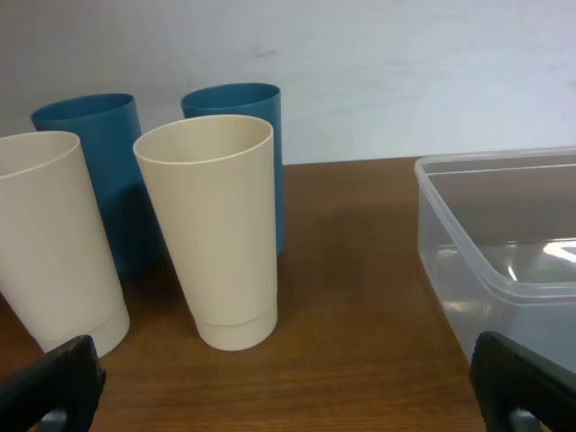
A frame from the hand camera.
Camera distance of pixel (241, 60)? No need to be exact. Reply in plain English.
Approximately 0.55 m.

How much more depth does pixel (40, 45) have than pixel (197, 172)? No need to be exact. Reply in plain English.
Just about 0.33 m.

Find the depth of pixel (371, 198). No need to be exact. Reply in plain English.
It's about 0.51 m away.

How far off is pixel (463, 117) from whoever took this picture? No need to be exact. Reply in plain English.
Pixel (463, 117) sits about 0.59 m away.

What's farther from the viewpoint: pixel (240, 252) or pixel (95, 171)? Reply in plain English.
Pixel (95, 171) is the more distant one.

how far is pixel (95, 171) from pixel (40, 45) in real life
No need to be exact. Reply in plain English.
About 0.34 m apart.

